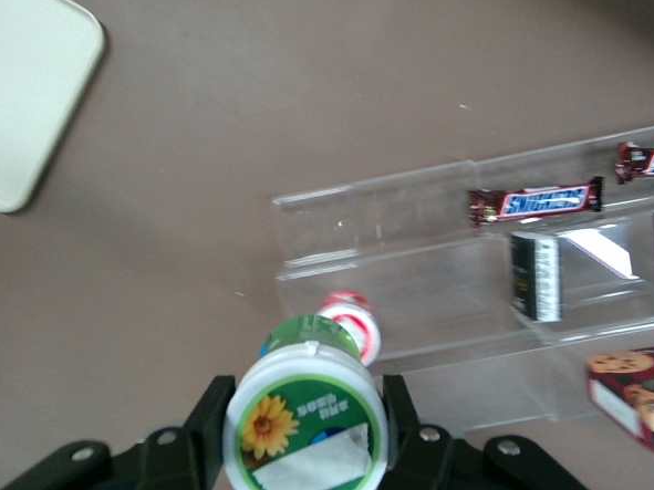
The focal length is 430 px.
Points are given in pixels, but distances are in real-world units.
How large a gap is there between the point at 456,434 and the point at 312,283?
0.772 ft

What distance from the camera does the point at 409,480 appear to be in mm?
82

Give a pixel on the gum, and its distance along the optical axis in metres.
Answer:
[305,425], 0.130 metres

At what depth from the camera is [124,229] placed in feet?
1.740

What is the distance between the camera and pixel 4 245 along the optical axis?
542 mm

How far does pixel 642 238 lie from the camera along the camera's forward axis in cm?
46.9

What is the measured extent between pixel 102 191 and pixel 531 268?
0.490 m

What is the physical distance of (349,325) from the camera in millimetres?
346

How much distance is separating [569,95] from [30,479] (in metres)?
0.566

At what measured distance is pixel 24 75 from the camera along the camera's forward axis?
0.518 meters

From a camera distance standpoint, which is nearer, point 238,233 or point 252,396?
point 252,396

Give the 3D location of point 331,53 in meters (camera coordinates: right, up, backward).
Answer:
(0.005, 0.224, -0.496)

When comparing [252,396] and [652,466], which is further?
[652,466]

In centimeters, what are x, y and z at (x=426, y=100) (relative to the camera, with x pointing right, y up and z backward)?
(11.6, 16.9, -49.4)

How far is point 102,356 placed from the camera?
0.547m

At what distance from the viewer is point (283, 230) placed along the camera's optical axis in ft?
1.699

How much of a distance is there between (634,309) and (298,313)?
0.362 m

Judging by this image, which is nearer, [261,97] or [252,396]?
[252,396]
